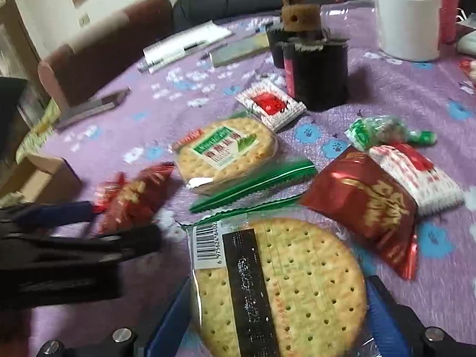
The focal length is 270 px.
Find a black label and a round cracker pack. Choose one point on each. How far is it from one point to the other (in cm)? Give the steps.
Black label: at (258, 346), depth ≈ 9.3 cm
Round cracker pack: at (224, 151), depth ≈ 19.1 cm
Offset in the image plane ≈ 9.8 cm
Depth offset = 19.1 − 9.3 = 9.8 cm
Straight-line distance = √(offset in the image plane² + depth offset²) = √(9.8² + 9.8²) = 13.9 cm
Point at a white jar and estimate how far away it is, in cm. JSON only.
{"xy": [408, 5], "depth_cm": 21.9}
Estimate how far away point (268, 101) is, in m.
0.231
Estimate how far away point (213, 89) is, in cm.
30.9
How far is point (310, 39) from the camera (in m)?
0.203
